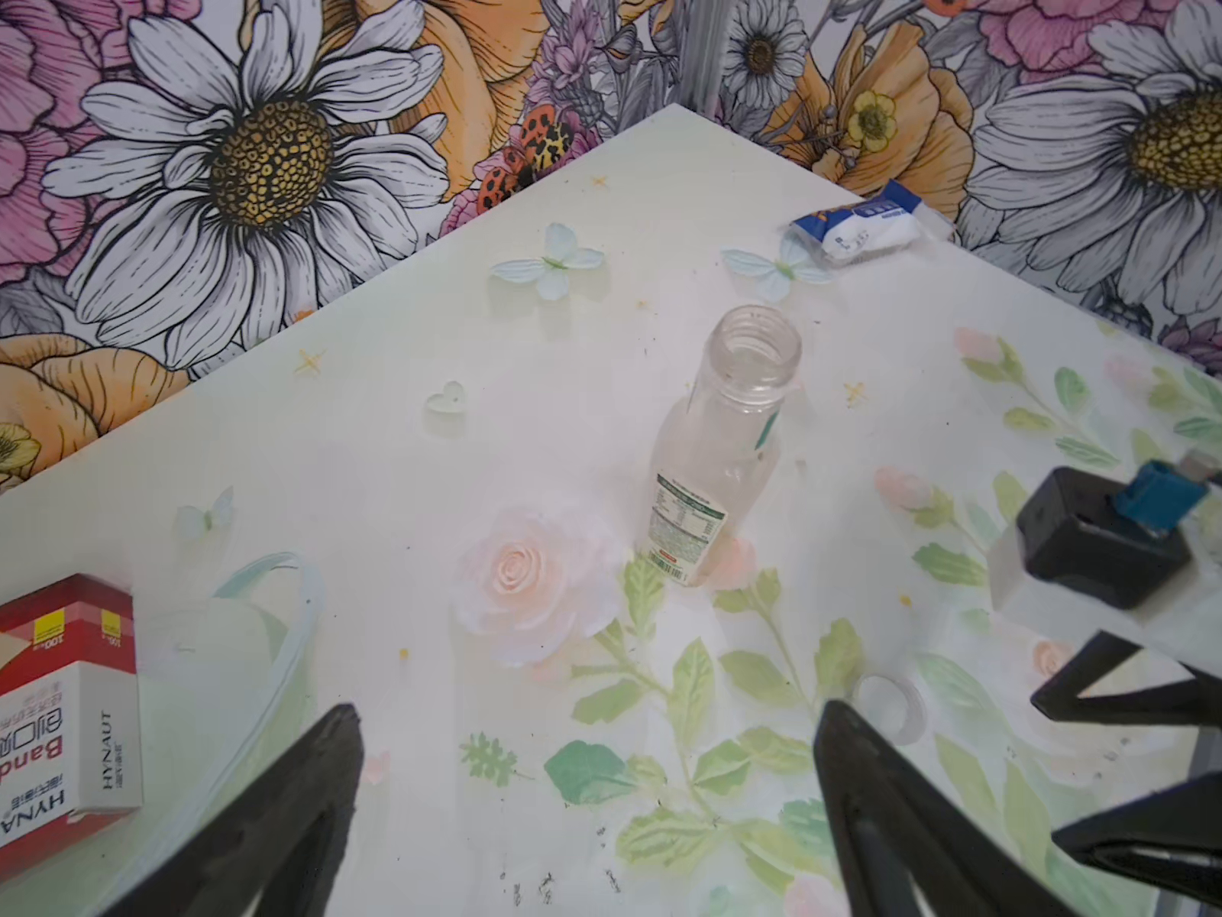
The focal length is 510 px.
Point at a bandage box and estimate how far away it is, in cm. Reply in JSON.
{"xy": [13, 739], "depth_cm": 27.3}
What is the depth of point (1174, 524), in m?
0.150
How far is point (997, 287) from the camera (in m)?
0.531
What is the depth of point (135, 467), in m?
0.409
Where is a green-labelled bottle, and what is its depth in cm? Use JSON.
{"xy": [719, 445], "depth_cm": 24.7}
